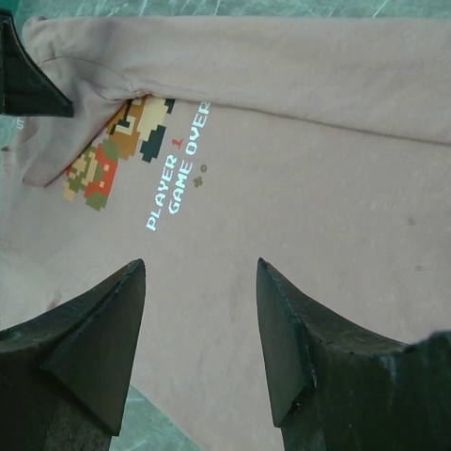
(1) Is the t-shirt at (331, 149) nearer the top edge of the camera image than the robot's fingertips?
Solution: Yes
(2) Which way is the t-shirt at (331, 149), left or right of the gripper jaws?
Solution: Right
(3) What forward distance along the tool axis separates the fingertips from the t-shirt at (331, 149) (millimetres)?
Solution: 147 mm
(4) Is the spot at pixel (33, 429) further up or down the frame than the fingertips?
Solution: Down
